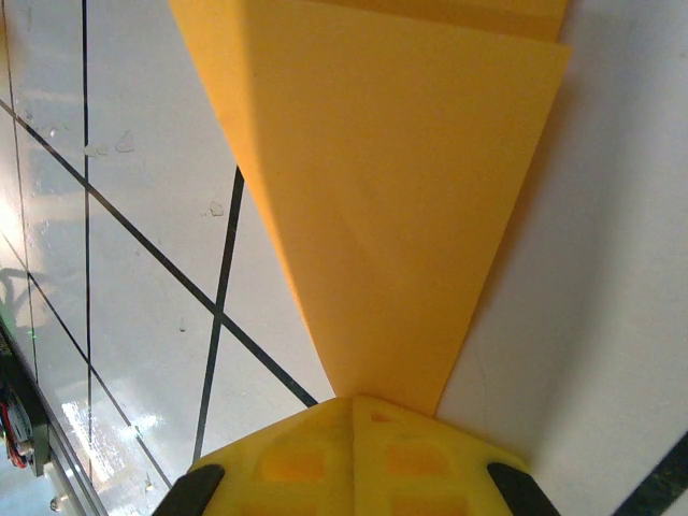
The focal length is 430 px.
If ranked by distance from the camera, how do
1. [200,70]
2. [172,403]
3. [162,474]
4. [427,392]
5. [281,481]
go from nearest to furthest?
[281,481] → [427,392] → [200,70] → [172,403] → [162,474]

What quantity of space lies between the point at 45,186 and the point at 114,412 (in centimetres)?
12.0

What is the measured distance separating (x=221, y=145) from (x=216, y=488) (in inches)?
3.20

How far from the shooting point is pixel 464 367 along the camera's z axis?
7.5 centimetres

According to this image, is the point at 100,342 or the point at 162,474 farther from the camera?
the point at 100,342

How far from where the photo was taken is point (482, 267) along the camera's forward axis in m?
0.068

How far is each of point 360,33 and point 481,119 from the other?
0.084 ft

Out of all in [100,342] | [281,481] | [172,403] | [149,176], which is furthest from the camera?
[100,342]

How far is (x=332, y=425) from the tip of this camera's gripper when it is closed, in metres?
0.018

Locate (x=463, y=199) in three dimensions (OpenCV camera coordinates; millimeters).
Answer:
(19, -10, 66)

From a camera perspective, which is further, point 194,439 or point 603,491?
point 194,439

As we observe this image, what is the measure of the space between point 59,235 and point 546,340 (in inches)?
9.20

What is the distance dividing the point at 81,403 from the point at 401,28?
10.70 inches

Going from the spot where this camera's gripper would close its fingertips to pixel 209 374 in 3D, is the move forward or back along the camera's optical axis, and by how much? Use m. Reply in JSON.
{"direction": "forward", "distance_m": 0.043}

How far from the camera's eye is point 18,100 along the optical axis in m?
0.219

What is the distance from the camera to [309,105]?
8.0cm

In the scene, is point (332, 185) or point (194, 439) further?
point (194, 439)

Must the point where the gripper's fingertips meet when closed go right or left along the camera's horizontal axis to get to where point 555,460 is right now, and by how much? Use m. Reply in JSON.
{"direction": "right", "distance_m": 0.032}

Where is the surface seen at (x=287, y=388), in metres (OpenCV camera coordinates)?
(-0.015, 0.033, 0.110)

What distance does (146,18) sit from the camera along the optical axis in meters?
0.122

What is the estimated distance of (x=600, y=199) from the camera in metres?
0.056

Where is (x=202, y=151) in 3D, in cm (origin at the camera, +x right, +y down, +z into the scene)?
(-3.8, -3.0, 11.6)

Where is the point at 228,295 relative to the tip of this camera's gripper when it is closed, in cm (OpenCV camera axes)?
(-3.5, -2.5, 2.7)

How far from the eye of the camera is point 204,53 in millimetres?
98

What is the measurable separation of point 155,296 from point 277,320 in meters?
0.069

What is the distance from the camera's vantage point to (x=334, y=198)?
82mm

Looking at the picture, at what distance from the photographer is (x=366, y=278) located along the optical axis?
82 millimetres
